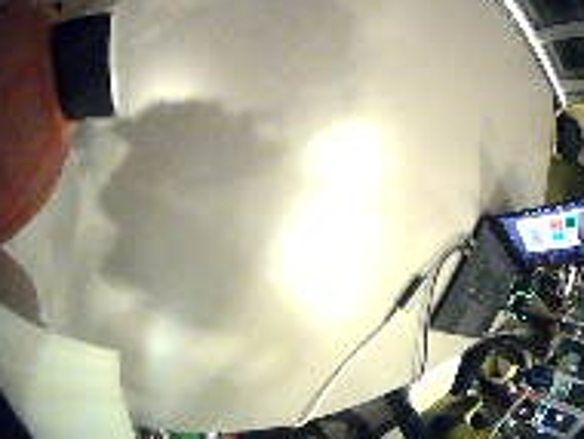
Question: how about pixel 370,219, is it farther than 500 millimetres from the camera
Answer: No.

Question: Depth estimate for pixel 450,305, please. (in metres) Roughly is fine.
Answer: 0.37 metres.

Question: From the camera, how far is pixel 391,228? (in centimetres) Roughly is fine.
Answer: 29 centimetres.

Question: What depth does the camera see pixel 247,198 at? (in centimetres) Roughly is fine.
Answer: 23 centimetres.

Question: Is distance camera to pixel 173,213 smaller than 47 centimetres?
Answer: Yes.

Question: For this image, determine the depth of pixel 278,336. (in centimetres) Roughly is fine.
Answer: 28 centimetres.

